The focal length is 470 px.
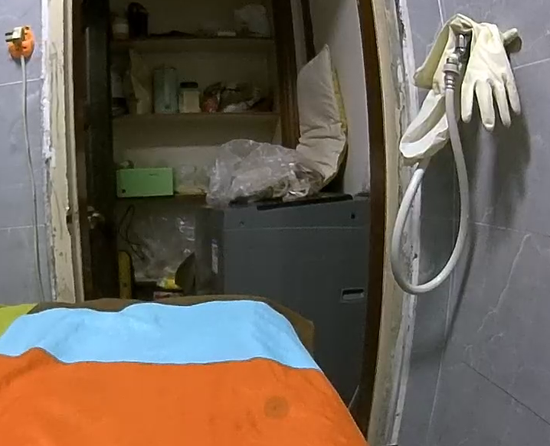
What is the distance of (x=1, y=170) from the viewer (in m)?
0.812

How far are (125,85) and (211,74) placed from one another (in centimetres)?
40.8

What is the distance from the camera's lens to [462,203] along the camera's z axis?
88.5 cm

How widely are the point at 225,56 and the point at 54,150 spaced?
151.1cm

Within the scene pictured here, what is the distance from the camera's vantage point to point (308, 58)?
2.084 meters

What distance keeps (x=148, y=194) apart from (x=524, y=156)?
157.6cm

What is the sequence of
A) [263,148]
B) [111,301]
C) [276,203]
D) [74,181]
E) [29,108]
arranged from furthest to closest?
[263,148]
[276,203]
[74,181]
[29,108]
[111,301]

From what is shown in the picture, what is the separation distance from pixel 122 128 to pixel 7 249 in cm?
137.1

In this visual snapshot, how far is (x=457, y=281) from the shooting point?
0.986 metres

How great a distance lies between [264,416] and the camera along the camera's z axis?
0.356m

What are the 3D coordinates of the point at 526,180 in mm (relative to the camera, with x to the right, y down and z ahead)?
(456, -93, 760)

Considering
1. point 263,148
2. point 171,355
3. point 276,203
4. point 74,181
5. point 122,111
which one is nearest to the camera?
point 171,355

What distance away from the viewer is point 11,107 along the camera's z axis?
0.808 metres

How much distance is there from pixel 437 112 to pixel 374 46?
0.863 feet

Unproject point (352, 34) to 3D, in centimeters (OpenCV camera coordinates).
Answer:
(29.8, -66.2, 155.6)

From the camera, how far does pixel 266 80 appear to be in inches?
87.90

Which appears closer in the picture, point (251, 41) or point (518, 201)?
point (518, 201)

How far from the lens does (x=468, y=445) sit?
864mm

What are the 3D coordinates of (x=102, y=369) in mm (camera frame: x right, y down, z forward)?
(-167, 143, 423)

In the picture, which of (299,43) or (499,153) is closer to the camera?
(499,153)

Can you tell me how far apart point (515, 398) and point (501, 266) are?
24.4cm

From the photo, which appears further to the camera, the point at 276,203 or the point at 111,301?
the point at 276,203

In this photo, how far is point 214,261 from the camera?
4.535ft
